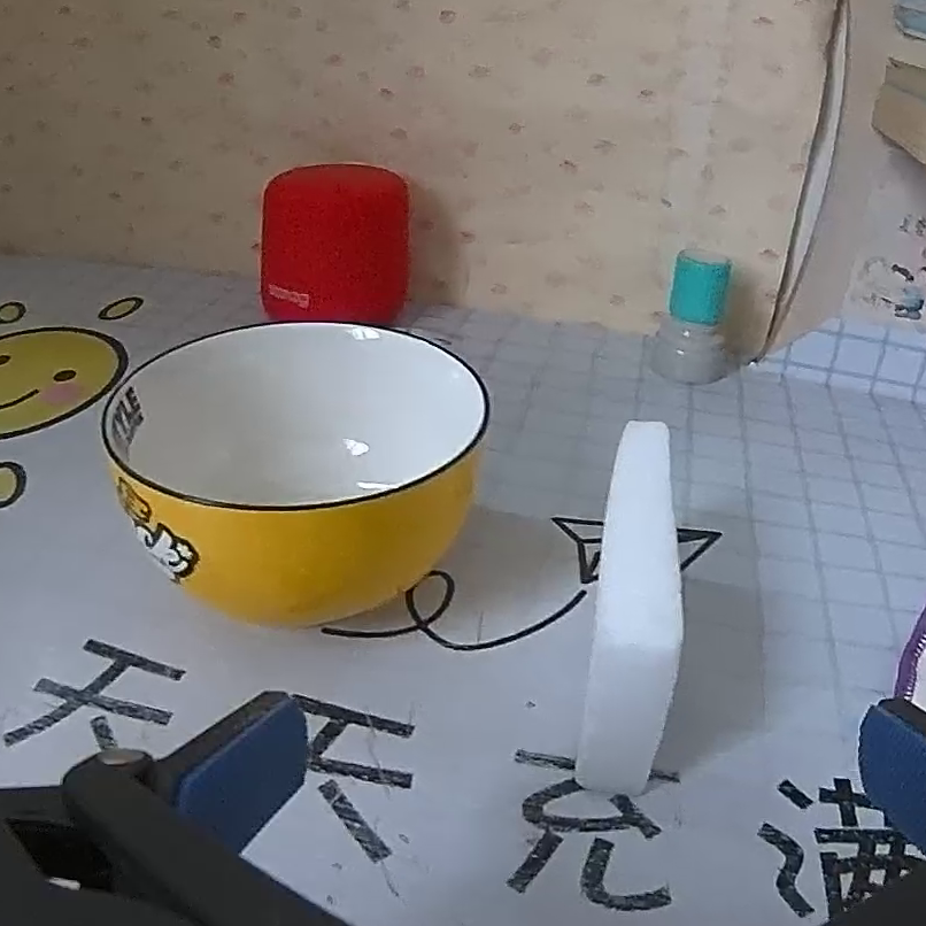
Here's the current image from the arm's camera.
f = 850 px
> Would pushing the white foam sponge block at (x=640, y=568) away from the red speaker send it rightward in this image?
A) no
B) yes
B) yes
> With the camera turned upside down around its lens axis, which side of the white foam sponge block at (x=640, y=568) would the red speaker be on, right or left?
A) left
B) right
B) right
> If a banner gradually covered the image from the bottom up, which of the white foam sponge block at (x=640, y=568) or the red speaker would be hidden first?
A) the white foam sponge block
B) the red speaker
A) the white foam sponge block
